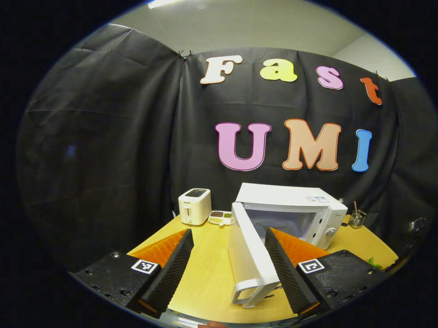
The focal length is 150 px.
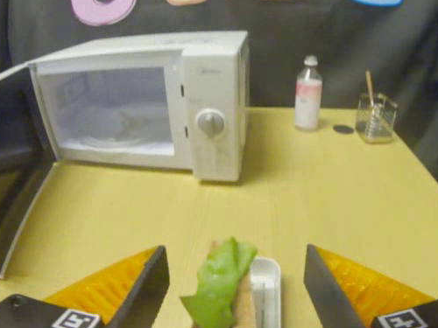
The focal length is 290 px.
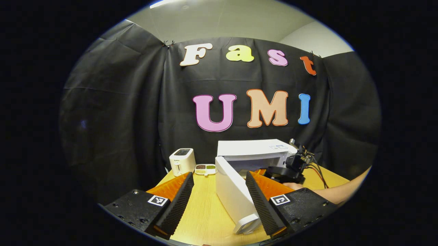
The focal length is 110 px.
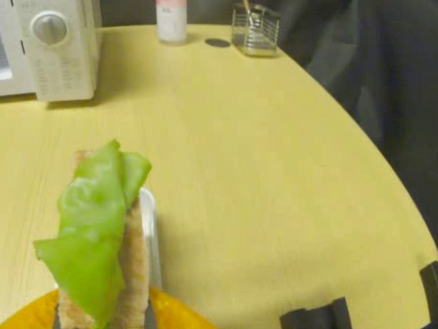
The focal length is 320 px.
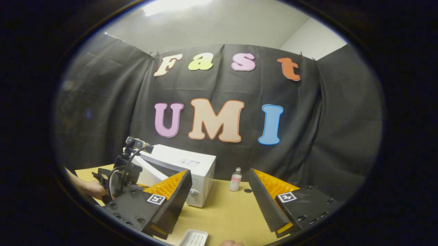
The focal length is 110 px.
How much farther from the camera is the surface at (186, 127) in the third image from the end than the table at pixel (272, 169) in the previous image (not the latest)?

17 in

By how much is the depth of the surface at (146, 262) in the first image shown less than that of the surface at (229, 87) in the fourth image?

17 in

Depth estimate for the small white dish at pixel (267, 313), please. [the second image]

roughly 11 in

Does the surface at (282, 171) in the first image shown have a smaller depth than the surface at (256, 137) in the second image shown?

no

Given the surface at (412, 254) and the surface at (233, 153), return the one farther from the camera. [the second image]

the surface at (233, 153)

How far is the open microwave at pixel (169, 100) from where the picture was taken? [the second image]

roughly 18 in

